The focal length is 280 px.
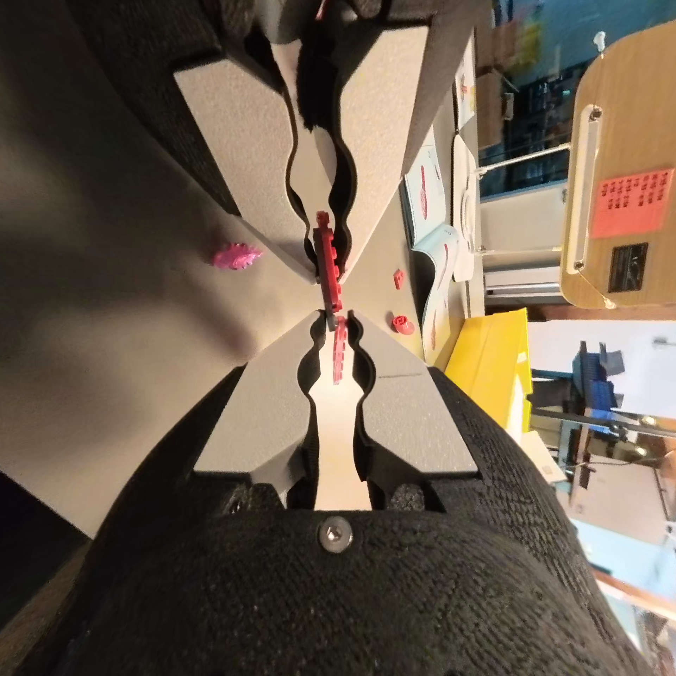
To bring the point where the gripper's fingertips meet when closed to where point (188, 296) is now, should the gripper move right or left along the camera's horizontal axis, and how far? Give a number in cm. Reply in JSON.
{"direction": "left", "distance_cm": 6.8}

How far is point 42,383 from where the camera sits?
0.093 meters

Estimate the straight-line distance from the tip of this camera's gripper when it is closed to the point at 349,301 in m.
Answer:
0.082

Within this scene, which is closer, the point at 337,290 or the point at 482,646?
the point at 482,646

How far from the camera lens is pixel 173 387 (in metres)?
0.126

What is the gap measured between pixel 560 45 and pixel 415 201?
18.590 ft

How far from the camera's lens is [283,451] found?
0.223 ft

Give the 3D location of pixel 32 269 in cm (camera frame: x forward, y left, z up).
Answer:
(9.0, 9.6, 2.2)

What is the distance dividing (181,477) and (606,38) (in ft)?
19.763

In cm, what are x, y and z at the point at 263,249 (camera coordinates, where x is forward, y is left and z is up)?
(16.1, 4.2, 5.0)

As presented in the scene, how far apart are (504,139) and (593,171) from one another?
4.733m

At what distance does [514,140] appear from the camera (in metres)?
3.957

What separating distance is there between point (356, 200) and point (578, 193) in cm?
46.1

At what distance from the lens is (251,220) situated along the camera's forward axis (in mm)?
103

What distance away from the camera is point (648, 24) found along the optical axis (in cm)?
318.9

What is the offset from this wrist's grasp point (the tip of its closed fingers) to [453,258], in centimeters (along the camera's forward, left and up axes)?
(23.1, -15.7, 9.5)

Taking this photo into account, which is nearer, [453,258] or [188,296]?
[188,296]

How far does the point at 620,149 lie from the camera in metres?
0.375

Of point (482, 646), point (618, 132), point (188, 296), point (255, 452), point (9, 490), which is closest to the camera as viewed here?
point (482, 646)

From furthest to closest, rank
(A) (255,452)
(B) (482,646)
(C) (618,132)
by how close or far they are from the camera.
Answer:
1. (C) (618,132)
2. (A) (255,452)
3. (B) (482,646)

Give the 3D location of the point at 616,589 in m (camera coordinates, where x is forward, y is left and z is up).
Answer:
(4.160, -4.087, -3.695)

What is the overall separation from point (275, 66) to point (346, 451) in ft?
0.784

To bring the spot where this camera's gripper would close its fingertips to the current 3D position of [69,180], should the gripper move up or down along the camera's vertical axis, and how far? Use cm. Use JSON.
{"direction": "up", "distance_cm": 3.9}

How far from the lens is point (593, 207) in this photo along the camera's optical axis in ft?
1.331

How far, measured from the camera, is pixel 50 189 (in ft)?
0.300

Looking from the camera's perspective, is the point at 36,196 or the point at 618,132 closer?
the point at 36,196

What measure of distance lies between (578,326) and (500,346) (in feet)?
15.379
